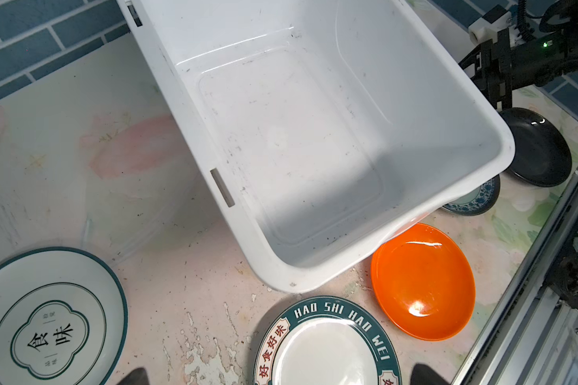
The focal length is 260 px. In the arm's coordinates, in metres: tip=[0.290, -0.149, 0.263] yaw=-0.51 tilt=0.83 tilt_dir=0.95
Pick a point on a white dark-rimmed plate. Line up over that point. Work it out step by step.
White dark-rimmed plate: at (32, 341)
Where the gripper would land: (250, 345)
Offset right in the picture ≈ -0.246 m
Offset up in the picture ≈ 0.008 m
Picture right, in the arm's axes = (cos(yaw), sin(yaw)) = (cos(-0.51), sin(-0.51)) = (0.873, -0.488)
Picture up, in the arm's axes = (-sin(yaw), cos(yaw)) = (0.488, 0.873)
Move = offset right * picture right + offset up * picture up = -0.246 * (0.873, -0.488) + 0.008 * (0.488, 0.873) = (-0.211, 0.127) m
New position = tip + move = (0.290, -0.149) + (-0.211, 0.127) = (0.079, -0.022) m
Length of the move = sqrt((-0.211)^2 + 0.127^2) = 0.246 m
Already lined up (within 0.02 m)? 0.246 >= 0.02, so no
